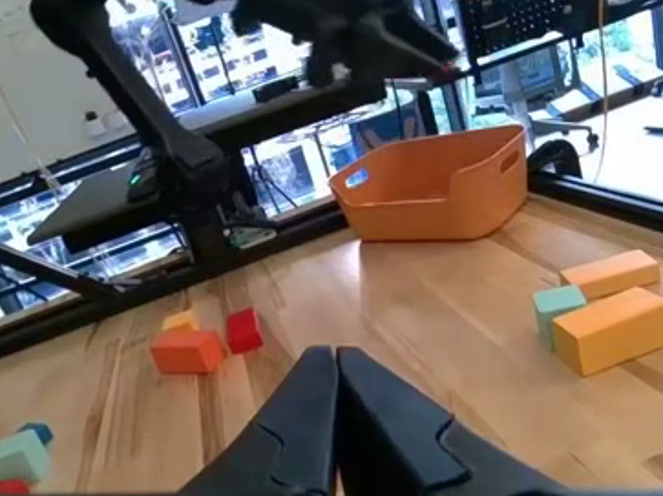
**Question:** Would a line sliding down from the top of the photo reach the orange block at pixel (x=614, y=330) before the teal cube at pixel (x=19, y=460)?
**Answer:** Yes.

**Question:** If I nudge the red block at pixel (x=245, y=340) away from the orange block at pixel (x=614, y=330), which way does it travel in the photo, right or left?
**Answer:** Left.

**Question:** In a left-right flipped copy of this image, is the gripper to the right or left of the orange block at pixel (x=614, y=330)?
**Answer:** Right.

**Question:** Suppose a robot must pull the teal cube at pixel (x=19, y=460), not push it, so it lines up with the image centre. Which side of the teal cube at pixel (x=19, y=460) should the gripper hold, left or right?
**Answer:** Right.

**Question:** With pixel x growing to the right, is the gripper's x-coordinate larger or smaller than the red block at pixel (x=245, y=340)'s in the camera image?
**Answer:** Larger.

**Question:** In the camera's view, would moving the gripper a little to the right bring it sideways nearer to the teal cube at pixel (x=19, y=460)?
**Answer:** No.

